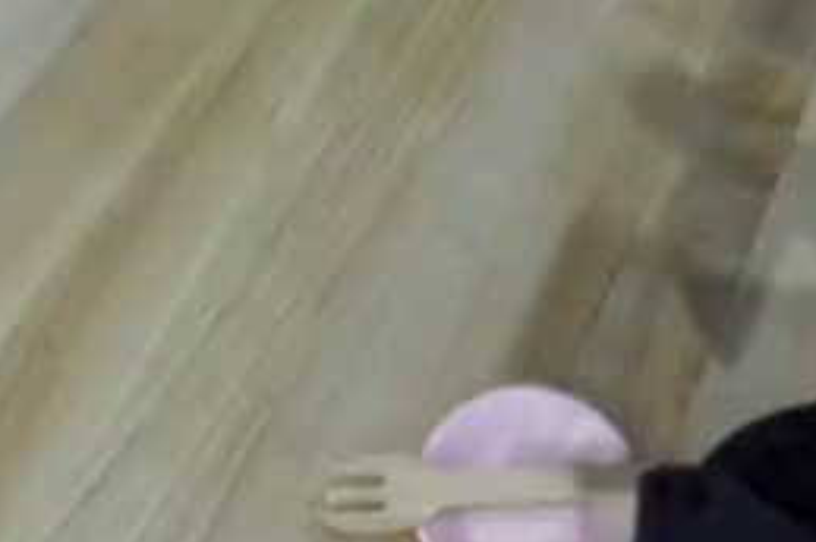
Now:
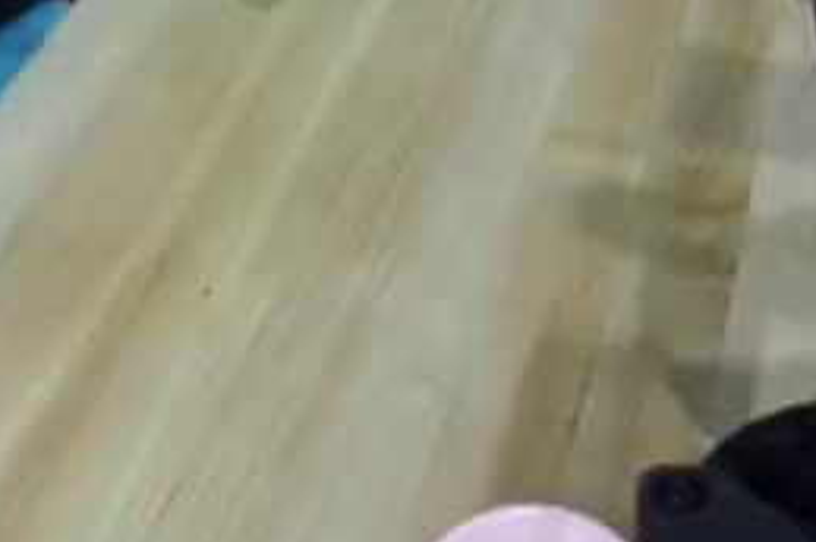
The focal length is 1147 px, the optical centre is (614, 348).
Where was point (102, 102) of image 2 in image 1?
out of view
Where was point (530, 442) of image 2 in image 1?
[554, 323]
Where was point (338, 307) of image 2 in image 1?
[395, 153]
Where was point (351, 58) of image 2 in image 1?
out of view
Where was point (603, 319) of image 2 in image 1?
[640, 213]
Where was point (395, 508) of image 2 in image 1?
[422, 365]
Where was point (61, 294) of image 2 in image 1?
[132, 90]
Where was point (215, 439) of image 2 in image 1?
[266, 267]
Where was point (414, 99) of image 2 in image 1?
out of view
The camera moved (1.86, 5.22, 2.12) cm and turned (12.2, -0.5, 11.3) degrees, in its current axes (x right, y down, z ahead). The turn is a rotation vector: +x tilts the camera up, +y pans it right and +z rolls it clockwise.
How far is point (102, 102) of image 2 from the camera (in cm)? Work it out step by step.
In image 1: out of view, so can't triangulate
Estimated depth ≈ 48.3 cm
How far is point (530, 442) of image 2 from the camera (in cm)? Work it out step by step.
In image 1: (554, 323)
Lens distortion: small
Corrected for the turn = (554, 323) rotated by (-12.2, 0.5, -11.3) degrees = (584, 580)
Shift in y = 580 − 442 = 138 px
Pixels from centre = 580 − 348 = 232 px
Depth = (focal length × move down − pixels from centre × move ahead) ÷ shift = (1147 × 5.22 − 232 × 2.12) ÷ 138 = (5987.34 − 491.84) ÷ 138 = 5495.5 ÷ 138 = 39.8 cm
